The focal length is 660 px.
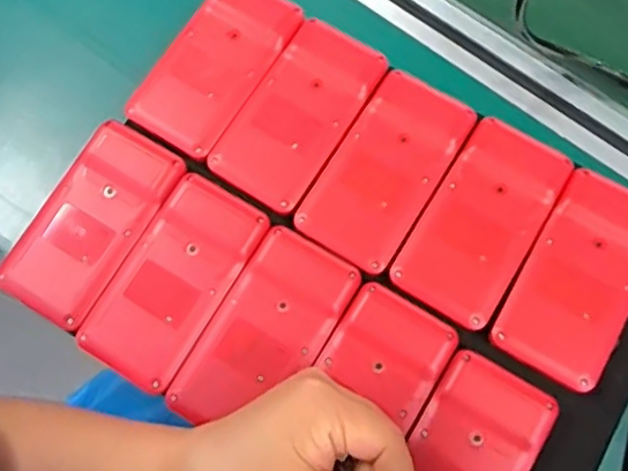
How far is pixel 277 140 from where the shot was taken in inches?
15.81

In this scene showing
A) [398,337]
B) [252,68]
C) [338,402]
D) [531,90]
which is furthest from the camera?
[531,90]

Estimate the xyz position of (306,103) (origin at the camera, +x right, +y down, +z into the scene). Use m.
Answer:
(-0.005, -0.082, 0.407)

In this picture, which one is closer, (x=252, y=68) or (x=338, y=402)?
(x=338, y=402)

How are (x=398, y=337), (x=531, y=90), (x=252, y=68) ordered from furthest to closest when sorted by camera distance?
(x=531, y=90) > (x=252, y=68) > (x=398, y=337)

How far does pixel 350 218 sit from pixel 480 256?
0.078 meters

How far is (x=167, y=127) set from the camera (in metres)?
0.404

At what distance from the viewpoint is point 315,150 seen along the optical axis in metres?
0.399

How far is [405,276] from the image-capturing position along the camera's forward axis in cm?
37.8

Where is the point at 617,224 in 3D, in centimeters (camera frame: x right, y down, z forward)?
(17.5, -0.6, 38.0)

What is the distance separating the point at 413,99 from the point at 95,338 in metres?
0.236

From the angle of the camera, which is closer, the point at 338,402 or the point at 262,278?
the point at 338,402

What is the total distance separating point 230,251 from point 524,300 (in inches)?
6.72

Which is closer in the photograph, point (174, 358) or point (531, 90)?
point (174, 358)

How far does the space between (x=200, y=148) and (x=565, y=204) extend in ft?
0.720

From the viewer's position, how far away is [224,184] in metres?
0.398

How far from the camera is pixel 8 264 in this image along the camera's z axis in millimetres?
390

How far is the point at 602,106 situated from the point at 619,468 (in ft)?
0.801

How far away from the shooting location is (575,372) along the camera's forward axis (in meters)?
0.358

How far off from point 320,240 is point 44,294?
16.3 cm

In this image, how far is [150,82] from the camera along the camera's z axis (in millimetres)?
412

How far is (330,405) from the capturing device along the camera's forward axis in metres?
0.282

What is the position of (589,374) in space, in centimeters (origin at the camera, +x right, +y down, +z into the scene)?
(15.0, 7.6, 36.0)
